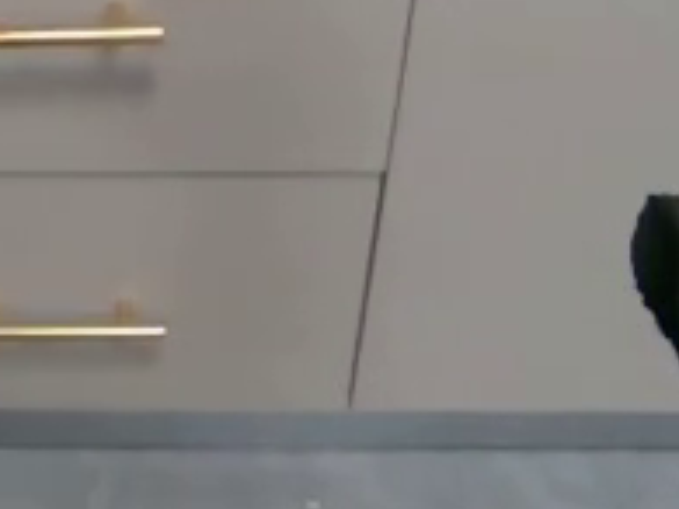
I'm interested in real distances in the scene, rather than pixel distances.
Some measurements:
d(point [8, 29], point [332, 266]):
26.1 cm
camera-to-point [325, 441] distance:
84.7 cm
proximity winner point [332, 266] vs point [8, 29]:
Point [8, 29]
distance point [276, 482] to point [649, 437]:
27.8 cm
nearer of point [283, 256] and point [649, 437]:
Point [283, 256]
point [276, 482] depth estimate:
81.1 cm
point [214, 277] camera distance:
73.9 cm
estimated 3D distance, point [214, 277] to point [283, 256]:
4.8 cm
